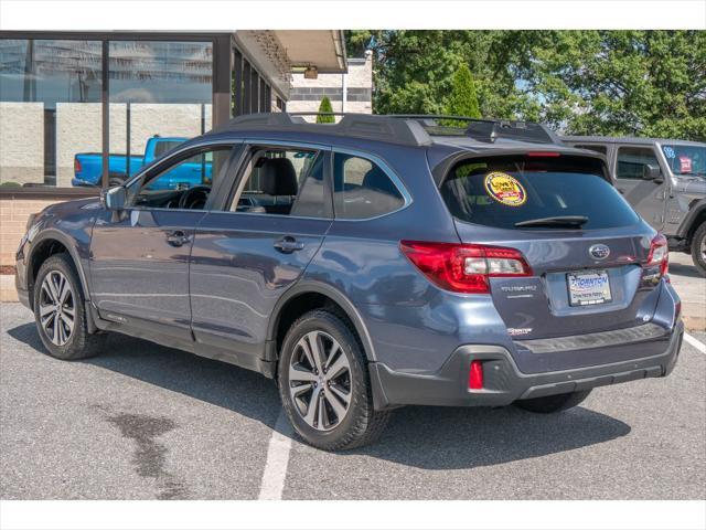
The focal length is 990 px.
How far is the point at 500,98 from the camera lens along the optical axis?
48219 millimetres

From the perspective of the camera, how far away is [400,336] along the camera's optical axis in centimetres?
492

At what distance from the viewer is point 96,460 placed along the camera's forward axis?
5121 millimetres

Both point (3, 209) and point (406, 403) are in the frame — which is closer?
point (406, 403)

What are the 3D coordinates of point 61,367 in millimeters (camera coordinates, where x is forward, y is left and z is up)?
(7410, 2173, -760)

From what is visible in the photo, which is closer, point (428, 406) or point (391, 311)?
point (391, 311)

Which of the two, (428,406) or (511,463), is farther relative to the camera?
(428,406)

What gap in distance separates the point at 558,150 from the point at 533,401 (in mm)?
1798

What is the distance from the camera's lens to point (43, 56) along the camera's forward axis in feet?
45.6

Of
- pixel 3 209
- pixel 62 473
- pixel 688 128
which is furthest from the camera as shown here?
pixel 688 128

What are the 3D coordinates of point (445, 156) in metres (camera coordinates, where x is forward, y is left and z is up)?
(5.07, -0.47, 0.55)

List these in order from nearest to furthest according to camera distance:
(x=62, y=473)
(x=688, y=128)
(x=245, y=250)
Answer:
(x=62, y=473)
(x=245, y=250)
(x=688, y=128)

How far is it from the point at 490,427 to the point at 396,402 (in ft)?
3.94

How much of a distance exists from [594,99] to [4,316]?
39.8m

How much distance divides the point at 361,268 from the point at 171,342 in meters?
1.94

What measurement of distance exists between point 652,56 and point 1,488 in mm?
44924

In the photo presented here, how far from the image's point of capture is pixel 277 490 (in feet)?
15.5

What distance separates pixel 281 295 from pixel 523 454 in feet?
5.23

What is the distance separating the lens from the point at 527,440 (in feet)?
18.9

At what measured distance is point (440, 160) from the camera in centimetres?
506

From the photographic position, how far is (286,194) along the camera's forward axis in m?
6.15

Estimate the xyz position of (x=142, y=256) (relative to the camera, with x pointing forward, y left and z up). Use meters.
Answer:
(6.61, 1.40, 0.05)

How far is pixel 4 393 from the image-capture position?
6512 millimetres
